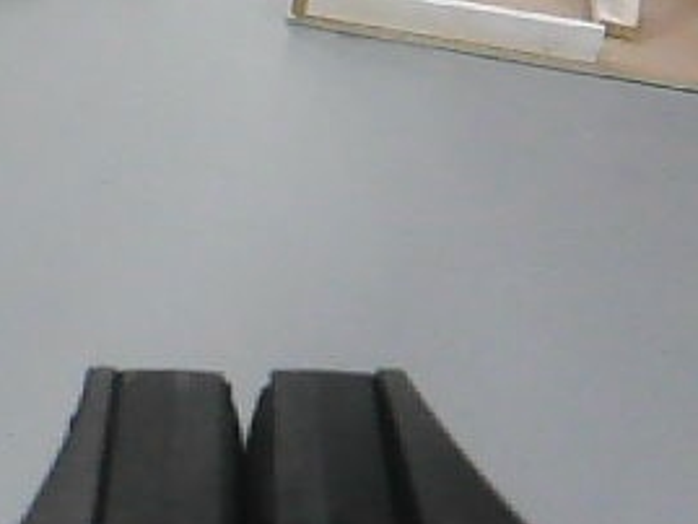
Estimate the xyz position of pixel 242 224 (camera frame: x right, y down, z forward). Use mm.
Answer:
(-163, -57, 1959)

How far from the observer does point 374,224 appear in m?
2.02

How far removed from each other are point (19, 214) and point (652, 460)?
942 millimetres

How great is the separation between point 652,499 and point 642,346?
1.011 feet

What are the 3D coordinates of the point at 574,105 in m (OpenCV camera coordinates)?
(0.432, -0.303, 2.487)

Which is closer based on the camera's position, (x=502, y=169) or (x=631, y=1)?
(x=502, y=169)

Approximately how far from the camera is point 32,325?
167.1 centimetres

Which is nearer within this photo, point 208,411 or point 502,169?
point 208,411

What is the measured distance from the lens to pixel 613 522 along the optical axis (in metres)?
1.57

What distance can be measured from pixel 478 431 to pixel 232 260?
44.4 centimetres

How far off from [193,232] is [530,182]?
2.050 feet

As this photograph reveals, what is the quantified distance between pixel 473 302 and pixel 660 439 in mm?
326

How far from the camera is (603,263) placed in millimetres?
2034

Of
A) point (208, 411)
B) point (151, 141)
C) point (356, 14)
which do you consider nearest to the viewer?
point (208, 411)

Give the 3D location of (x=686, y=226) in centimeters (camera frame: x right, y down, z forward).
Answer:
(55.2, -6.1, 217.3)

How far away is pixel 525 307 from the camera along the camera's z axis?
6.238ft

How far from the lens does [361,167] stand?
7.087 ft

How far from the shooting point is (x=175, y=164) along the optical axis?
206.8 cm

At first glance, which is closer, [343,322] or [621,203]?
[343,322]

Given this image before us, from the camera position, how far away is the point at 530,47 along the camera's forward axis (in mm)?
2649

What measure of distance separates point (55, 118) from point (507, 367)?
88.1 centimetres

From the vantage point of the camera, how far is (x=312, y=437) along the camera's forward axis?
0.10 metres

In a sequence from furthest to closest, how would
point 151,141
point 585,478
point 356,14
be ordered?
point 356,14, point 151,141, point 585,478
